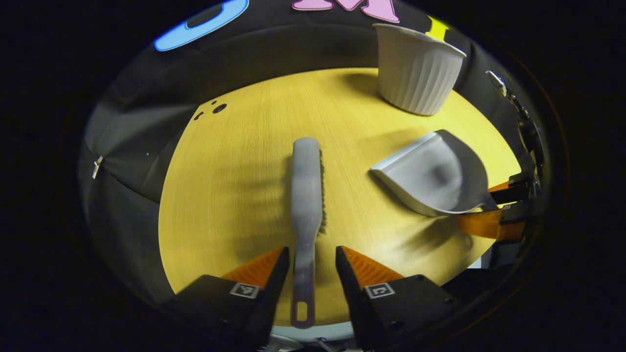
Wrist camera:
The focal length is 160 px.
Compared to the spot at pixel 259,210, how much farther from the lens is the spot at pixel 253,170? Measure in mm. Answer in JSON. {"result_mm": 39}
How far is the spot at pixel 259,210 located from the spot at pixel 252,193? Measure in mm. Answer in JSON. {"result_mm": 35}
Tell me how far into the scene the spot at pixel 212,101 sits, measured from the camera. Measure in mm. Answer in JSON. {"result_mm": 459}
